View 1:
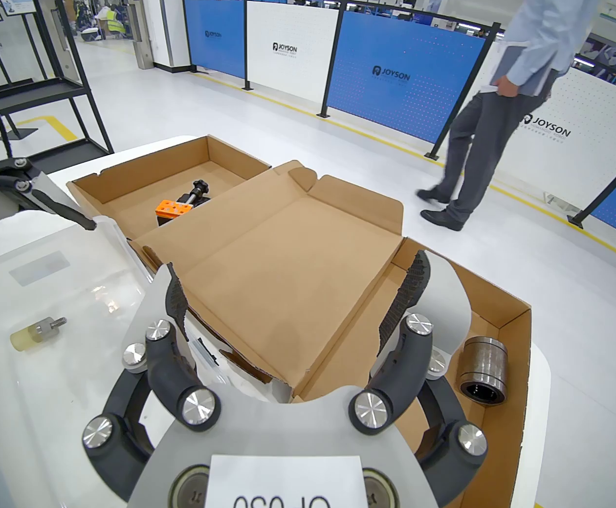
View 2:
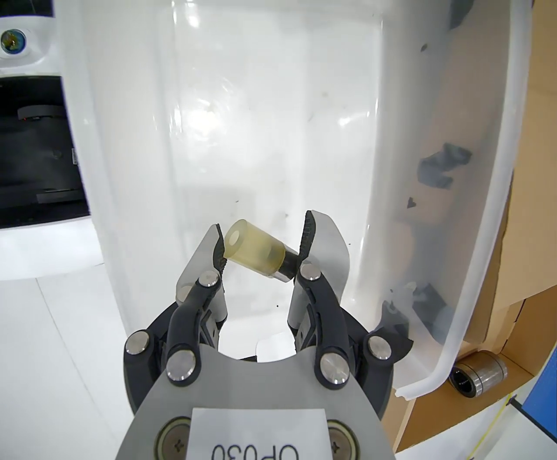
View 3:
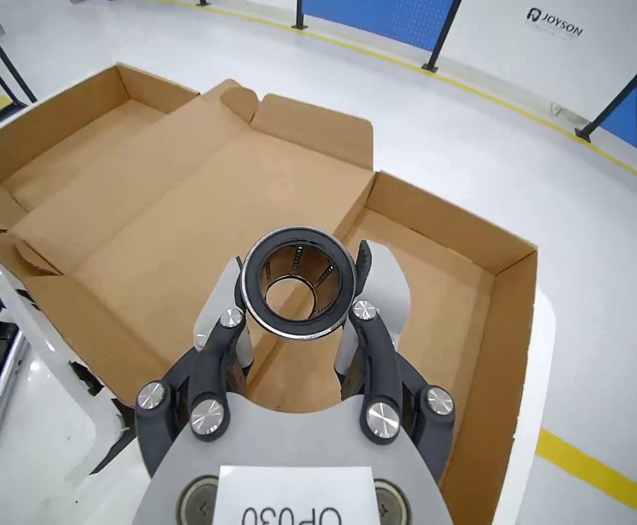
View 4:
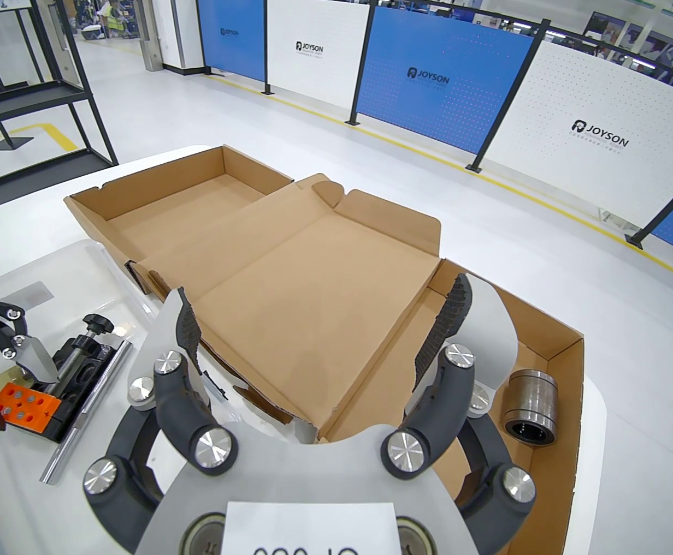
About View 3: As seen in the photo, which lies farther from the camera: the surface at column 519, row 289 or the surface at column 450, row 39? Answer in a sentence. The surface at column 450, row 39 is farther.
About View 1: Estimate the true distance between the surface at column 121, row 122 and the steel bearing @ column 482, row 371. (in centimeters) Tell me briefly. roughly 321.8 cm
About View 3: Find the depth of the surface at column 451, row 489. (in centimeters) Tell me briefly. 19.3 cm, roughly.
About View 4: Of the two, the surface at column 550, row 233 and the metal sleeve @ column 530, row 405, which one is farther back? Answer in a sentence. The farther one is the surface at column 550, row 233.
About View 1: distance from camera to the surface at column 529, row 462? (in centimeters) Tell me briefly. 26.6 cm.
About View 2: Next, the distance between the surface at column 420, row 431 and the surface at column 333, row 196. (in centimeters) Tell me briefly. Somewhere around 35.8 cm.
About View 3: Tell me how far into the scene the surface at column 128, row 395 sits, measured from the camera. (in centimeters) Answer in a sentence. The surface at column 128, row 395 sits about 15.4 cm away.
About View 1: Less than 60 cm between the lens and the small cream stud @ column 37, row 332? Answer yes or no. yes
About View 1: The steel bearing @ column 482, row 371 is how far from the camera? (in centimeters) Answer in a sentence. I'd estimate 28.9 cm.
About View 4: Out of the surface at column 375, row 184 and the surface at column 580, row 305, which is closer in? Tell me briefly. Closer: the surface at column 580, row 305
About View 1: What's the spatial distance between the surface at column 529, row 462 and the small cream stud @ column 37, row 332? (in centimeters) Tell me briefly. Close to 63.4 cm.
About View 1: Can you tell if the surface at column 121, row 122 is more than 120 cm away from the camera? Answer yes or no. yes
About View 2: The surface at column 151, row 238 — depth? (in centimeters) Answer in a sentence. That's 17.4 cm.
